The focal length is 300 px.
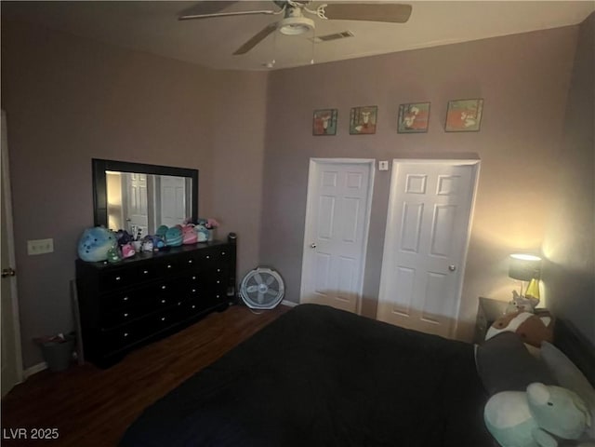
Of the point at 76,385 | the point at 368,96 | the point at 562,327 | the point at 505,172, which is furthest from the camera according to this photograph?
the point at 368,96

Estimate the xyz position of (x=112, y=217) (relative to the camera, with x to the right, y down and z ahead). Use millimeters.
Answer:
(-1745, -57, 2801)

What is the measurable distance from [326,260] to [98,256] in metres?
2.34

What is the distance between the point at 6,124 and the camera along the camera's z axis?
213 centimetres

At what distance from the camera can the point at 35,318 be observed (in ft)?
7.91

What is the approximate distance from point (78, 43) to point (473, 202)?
12.2 feet

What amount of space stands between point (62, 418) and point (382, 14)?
3.15 m

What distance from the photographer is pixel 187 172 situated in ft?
11.4

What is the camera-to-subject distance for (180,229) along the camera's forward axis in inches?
128

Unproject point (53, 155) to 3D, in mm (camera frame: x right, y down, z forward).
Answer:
(-1973, -545, 2406)

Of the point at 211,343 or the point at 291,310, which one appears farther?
the point at 211,343

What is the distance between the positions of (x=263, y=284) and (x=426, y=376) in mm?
2350

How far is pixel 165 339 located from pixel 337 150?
8.79 feet

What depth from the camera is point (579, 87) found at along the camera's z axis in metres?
2.21

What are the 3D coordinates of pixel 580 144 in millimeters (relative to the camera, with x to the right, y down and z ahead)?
(1980, -550, 2082)

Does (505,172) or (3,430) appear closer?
(3,430)

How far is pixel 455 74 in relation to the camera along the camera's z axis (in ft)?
9.08

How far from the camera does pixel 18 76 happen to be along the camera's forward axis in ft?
7.14

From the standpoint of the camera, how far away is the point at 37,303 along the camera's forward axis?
2.41 m

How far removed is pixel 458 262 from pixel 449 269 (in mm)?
117

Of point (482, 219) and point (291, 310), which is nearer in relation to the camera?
point (291, 310)

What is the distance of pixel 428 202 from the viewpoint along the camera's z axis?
9.87ft

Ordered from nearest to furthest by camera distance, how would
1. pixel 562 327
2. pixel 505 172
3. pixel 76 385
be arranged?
pixel 562 327 < pixel 76 385 < pixel 505 172
